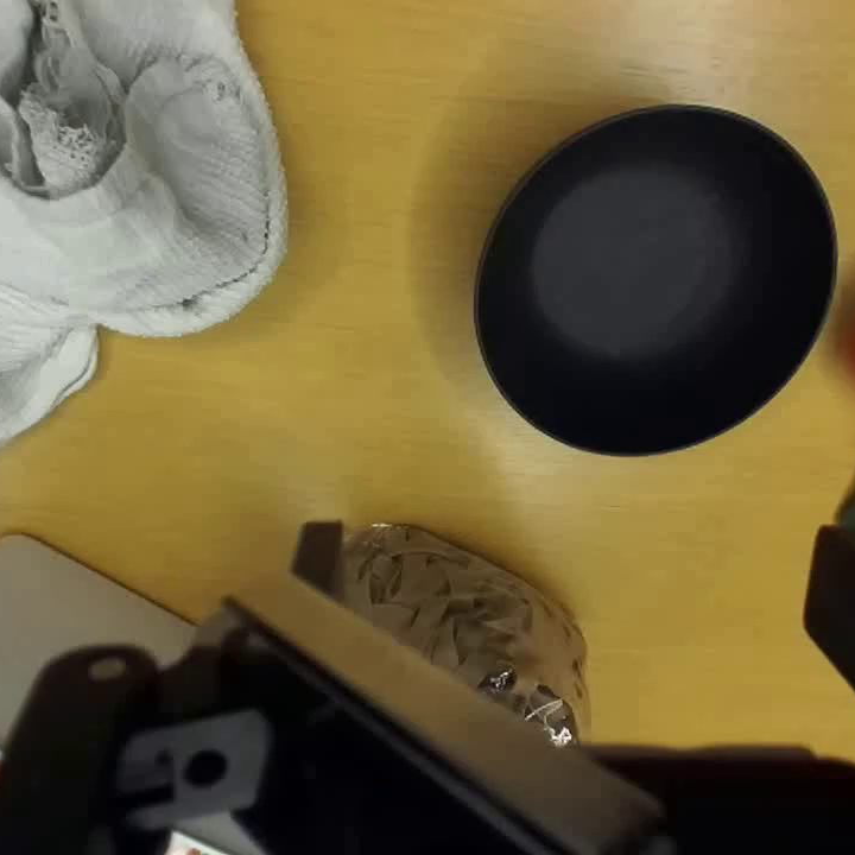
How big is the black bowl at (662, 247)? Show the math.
Real span ≈ 16.7 cm
Edges: (479, 280), (834, 280)
Span in pixels = 834 − 479 = 355 px
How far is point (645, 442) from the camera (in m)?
0.448
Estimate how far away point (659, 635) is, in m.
0.592
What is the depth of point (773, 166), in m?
0.398
